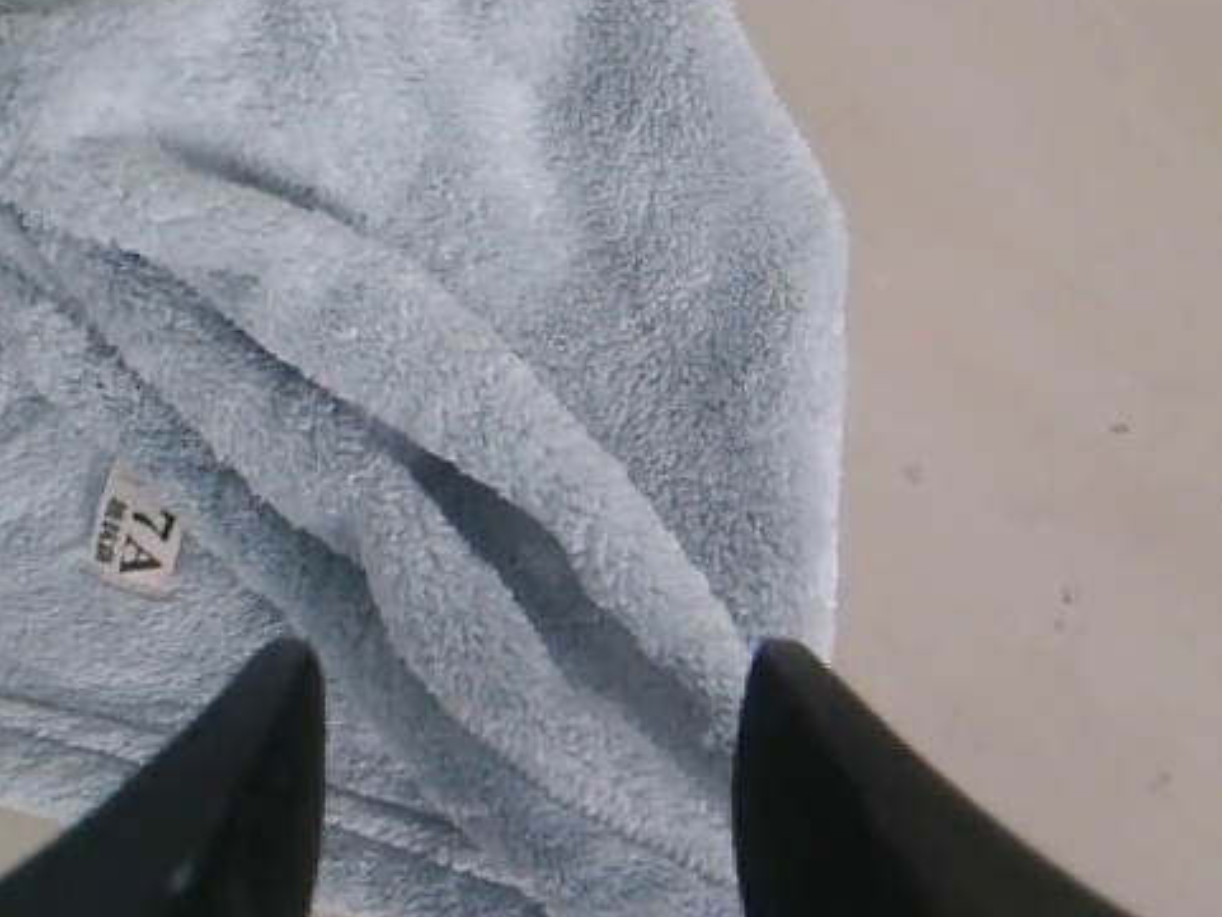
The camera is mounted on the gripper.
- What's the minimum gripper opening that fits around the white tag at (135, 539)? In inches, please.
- roughly 0.8in
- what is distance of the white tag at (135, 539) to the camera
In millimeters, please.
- roughly 276mm
